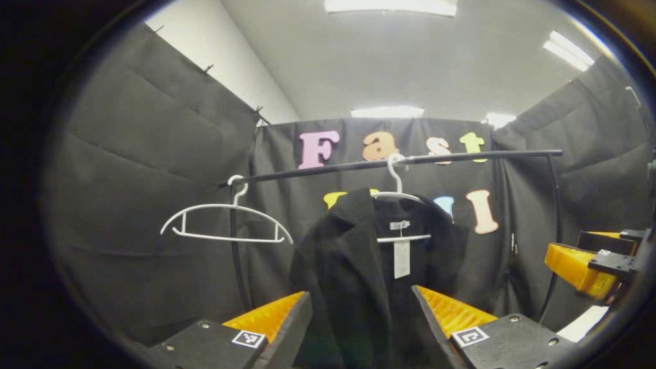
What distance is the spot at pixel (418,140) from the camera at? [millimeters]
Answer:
approx. 1266 millimeters
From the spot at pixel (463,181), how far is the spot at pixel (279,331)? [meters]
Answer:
approx. 1.219 meters
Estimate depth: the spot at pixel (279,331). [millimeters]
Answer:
approx. 87 millimeters
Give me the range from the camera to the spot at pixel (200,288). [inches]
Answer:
approx. 30.1 inches
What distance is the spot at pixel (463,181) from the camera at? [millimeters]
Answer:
approx. 989 millimeters
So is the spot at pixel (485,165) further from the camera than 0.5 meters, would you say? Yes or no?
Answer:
yes
